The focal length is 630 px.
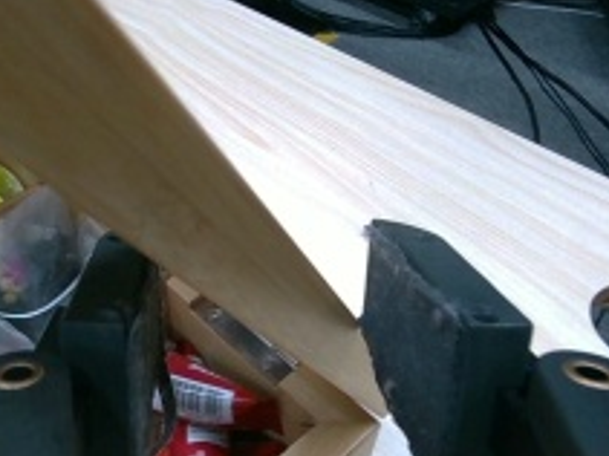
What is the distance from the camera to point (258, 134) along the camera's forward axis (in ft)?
1.248

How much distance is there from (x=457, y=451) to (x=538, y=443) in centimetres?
1.2

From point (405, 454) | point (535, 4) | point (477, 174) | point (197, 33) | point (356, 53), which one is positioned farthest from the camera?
point (535, 4)

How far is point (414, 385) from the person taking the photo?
0.086 metres

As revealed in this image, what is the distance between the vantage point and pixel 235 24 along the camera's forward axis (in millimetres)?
475

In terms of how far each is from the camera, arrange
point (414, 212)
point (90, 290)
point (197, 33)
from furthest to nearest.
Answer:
point (197, 33), point (414, 212), point (90, 290)

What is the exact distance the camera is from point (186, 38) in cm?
45.6

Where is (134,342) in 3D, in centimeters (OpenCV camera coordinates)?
(-2.0, 1.3, 7.1)

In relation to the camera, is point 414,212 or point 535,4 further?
point 535,4

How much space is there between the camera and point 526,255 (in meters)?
0.327

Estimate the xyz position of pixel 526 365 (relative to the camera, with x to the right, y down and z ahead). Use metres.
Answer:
(0.025, 0.016, 0.075)

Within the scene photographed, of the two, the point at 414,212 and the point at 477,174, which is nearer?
the point at 414,212

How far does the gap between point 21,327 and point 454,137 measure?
0.912 ft

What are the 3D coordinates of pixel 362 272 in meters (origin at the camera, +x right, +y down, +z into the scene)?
(0.026, 0.022, 0.310)

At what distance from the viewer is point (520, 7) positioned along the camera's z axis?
6.127 ft

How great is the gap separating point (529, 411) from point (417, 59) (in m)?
1.657

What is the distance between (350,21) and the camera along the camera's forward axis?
1.670 m

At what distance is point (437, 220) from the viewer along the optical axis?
339 mm

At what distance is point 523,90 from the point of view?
5.144 ft

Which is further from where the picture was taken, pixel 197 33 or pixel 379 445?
pixel 197 33

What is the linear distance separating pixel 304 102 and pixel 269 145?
0.163 ft

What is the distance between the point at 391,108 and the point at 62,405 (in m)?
0.369

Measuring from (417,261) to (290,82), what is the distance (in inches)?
13.81
